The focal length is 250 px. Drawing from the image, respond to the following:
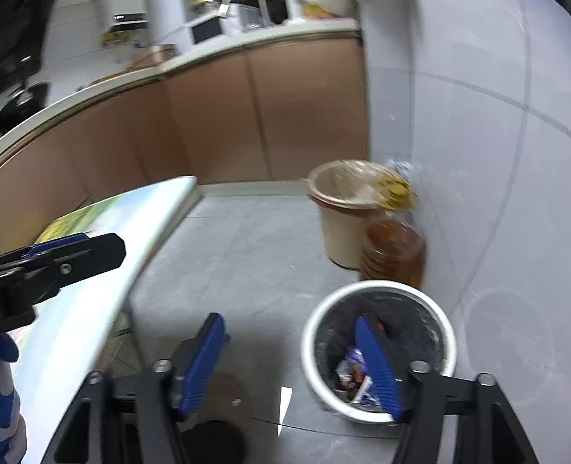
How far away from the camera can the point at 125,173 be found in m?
0.83

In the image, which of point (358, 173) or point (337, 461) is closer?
point (337, 461)

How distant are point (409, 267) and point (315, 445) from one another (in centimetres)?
47.3

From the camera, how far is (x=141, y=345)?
651 millimetres

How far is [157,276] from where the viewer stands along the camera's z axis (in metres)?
0.90

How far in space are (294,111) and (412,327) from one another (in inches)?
34.98

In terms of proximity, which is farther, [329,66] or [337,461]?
[329,66]

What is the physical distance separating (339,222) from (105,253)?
61.5 cm

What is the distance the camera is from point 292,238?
3.134 feet

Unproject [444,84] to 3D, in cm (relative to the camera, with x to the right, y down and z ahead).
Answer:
(30.8, -30.3, 34.6)

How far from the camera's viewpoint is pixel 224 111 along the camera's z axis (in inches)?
39.26

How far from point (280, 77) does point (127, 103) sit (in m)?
0.64

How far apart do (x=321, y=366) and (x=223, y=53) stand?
112.2 centimetres

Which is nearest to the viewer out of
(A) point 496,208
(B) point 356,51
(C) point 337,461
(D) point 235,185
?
(A) point 496,208

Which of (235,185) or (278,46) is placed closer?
(278,46)

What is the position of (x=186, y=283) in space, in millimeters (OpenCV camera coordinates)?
(-367, 185, 848)

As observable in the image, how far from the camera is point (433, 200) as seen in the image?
50.3 cm

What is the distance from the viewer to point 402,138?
0.72 meters

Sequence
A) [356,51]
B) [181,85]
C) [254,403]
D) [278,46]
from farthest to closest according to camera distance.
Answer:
[181,85] > [278,46] > [356,51] > [254,403]

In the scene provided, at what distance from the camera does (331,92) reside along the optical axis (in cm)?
84.3

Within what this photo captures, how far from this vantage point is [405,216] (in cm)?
59.6

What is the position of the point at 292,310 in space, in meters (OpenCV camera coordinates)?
(0.021, 0.230, 0.700)

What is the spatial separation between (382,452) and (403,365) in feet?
1.76
